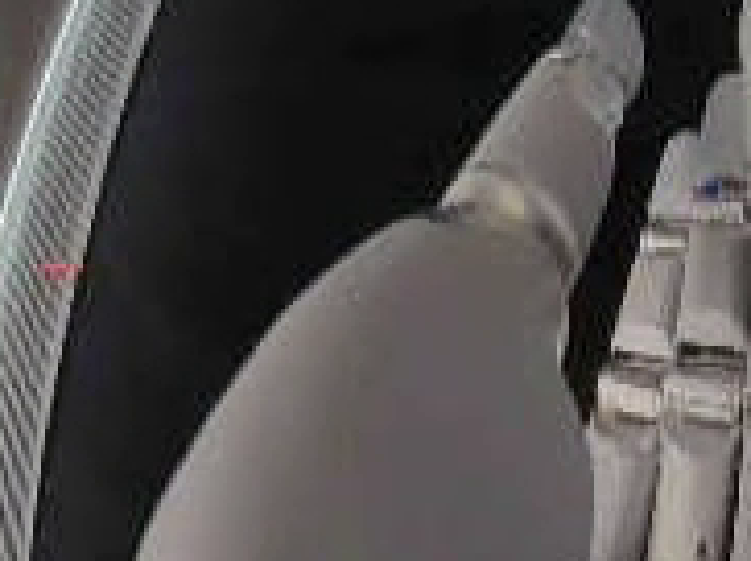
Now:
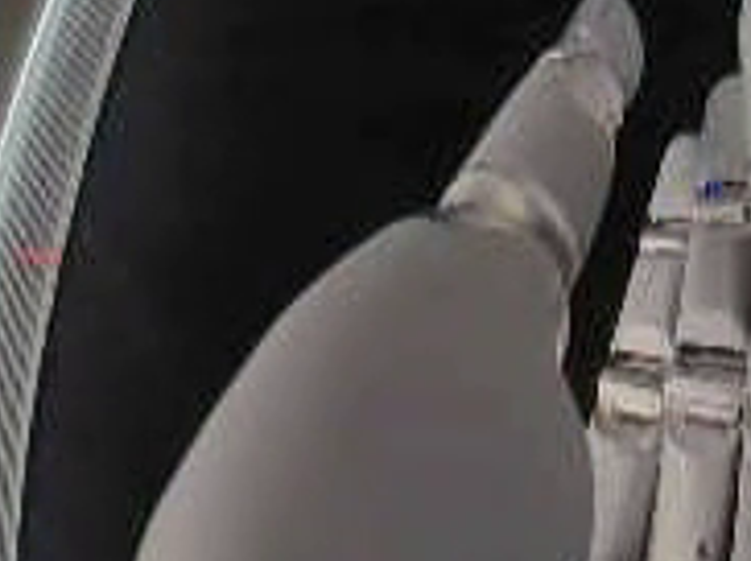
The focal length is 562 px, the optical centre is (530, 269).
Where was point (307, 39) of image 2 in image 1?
[328, 58]
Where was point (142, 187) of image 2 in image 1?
[160, 203]
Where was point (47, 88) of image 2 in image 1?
[66, 101]
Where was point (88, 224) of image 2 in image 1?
[106, 238]
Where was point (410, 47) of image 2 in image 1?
[432, 69]
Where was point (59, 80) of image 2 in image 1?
[79, 93]
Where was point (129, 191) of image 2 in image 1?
[148, 206]
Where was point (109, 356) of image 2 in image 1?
[125, 371]
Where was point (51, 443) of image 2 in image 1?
[66, 455]
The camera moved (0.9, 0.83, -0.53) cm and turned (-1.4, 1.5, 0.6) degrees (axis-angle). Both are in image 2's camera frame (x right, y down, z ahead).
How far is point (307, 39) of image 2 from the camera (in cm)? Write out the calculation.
In image 1: (328, 58)
Lens distortion: too large to triangulate
Estimated depth ≈ 86.7 cm
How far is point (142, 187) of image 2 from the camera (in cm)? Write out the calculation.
In image 1: (160, 203)
Lens distortion: too large to triangulate
Estimated depth ≈ 95.1 cm
